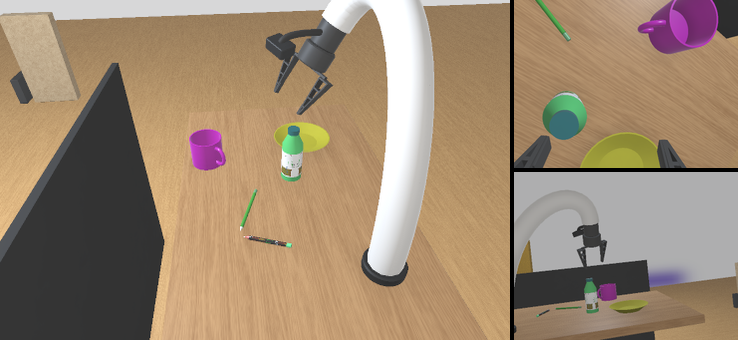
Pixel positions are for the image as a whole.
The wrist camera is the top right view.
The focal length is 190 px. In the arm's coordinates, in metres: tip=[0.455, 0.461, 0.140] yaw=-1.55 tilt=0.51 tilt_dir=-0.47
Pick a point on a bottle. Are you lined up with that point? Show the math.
Bottle: at (565, 118)
Where the gripper would land: (584, 106)
Error right in the image ≈ -0.032 m
Error up in the image ≈ 0.008 m, ignoring height (the point only appears below the landing spot because of the viewpoint)
Image right, in the arm's axes = (cos(yaw), sin(yaw)) = (cos(-1.55), sin(-1.55)) = (0.021, -1.000)
Image up, in the arm's axes = (-sin(yaw), cos(yaw)) = (1.000, 0.021)
Move = error right * image right + error up * image up = -0.032 * (0.021, -1.000) + 0.008 * (1.000, 0.021) = (0.007, 0.032) m
New position = tip + move = (0.455, 0.461) + (0.007, 0.032) = (0.462, 0.493) m
Distance to move = sqrt(0.007^2 + 0.032^2) = 0.033 m
Lined up (within 0.02 m)? 0.033 >= 0.02, so no
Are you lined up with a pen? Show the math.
Pen: at (544, 7)
Where the gripper would land: (584, 106)
Error right in the image ≈ -0.070 m
Error up in the image ≈ 0.165 m
Image right, in the arm's axes = (cos(yaw), sin(yaw)) = (cos(-1.55), sin(-1.55)) = (0.021, -1.000)
Image up, in the arm's axes = (-sin(yaw), cos(yaw)) = (1.000, 0.021)
Move = error right * image right + error up * image up = -0.070 * (0.021, -1.000) + 0.165 * (1.000, 0.021) = (0.164, 0.073) m
New position = tip + move = (0.455, 0.461) + (0.164, 0.073) = (0.619, 0.534) m
Distance to move = sqrt(0.164^2 + 0.073^2) = 0.180 m
Lined up (within 0.02 m)? 0.180 >= 0.02, so no
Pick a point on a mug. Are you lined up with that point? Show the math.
Mug: at (685, 22)
Where the gripper would land: (584, 106)
Error right in the image ≈ 0.199 m
Error up in the image ≈ 0.172 m
Image right, in the arm's axes = (cos(yaw), sin(yaw)) = (cos(-1.55), sin(-1.55)) = (0.021, -1.000)
Image up, in the arm's axes = (-sin(yaw), cos(yaw)) = (1.000, 0.021)
Move = error right * image right + error up * image up = 0.199 * (0.021, -1.000) + 0.172 * (1.000, 0.021) = (0.176, -0.195) m
New position = tip + move = (0.455, 0.461) + (0.176, -0.195) = (0.631, 0.266) m
Distance to move = sqrt(0.176^2 + (-0.195)^2) = 0.263 m
Lined up (within 0.02 m)? 0.263 >= 0.02, so no
